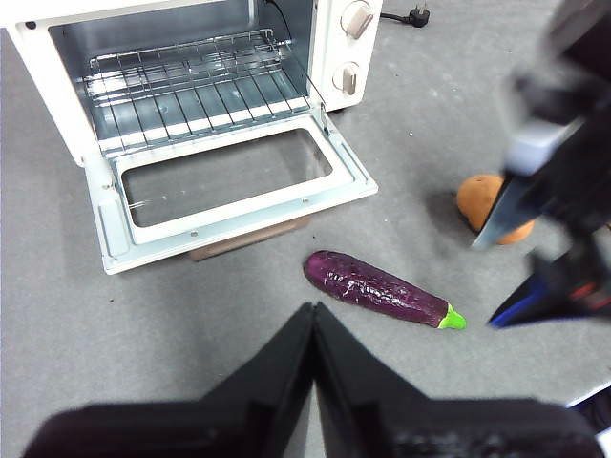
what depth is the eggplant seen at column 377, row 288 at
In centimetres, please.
The eggplant seen at column 377, row 288 is at a depth of 43.5 cm.
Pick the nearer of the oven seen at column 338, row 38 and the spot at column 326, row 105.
Of the two, the oven seen at column 338, row 38 and the spot at column 326, row 105, the one nearest the camera is the oven seen at column 338, row 38.
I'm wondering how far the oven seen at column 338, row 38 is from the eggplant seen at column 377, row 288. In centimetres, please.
Measured point to point, the eggplant seen at column 377, row 288 and the oven seen at column 338, row 38 are 28.3 cm apart.
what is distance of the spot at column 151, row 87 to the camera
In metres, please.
The camera sees the spot at column 151, row 87 at a depth of 0.565 m.
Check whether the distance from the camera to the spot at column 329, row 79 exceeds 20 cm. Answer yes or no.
yes
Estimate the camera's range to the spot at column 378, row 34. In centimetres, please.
The spot at column 378, row 34 appears at a camera distance of 74.7 cm.
